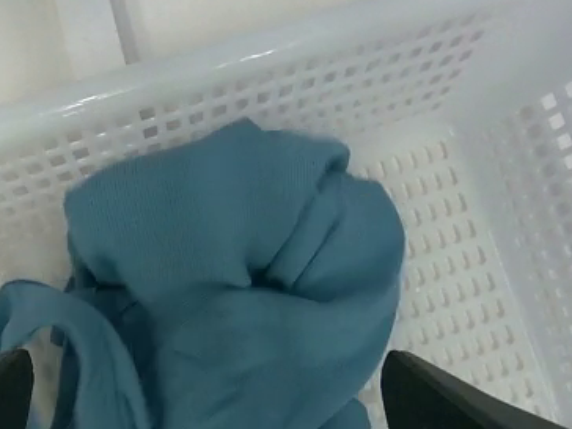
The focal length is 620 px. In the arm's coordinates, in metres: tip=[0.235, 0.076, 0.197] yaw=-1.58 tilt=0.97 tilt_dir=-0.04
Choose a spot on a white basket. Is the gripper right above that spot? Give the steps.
White basket: pixel (176, 80)
Going straight down, the gripper lands at: (198, 360)
Gap right in the image ~ -0.009 m
Gap up in the image ~ 0.108 m
Image right, in the arm's axes = (cos(yaw), sin(yaw)) = (cos(-1.58), sin(-1.58)) = (-0.009, -1.000)
Image up, in the arm's axes = (-sin(yaw), cos(yaw)) = (1.000, -0.009)
Move = gap right * image right + gap up * image up = -0.009 * (-0.009, -1.000) + 0.108 * (1.000, -0.009) = (0.108, 0.008) m
Goal = tip + move = (0.235, 0.076) + (0.108, 0.008) = (0.343, 0.084) m
Length of the move = sqrt(0.108**2 + 0.008**2) = 0.108 m
Lined up (within 0.02 m)? 0.108 >= 0.02, so no
